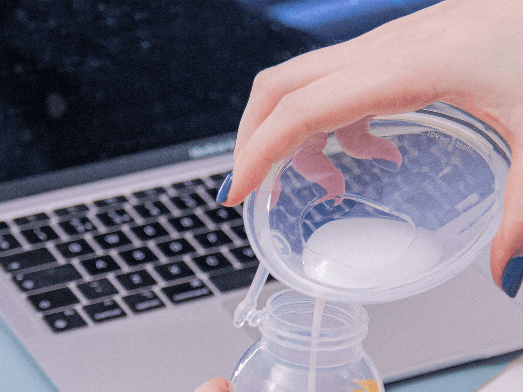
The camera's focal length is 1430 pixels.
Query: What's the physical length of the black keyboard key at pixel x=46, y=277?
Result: 3.0 cm
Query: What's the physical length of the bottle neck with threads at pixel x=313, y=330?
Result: 3.9 cm
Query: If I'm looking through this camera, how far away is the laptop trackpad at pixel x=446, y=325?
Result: 64.4 cm
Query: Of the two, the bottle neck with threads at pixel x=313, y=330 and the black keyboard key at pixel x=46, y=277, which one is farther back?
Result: The black keyboard key
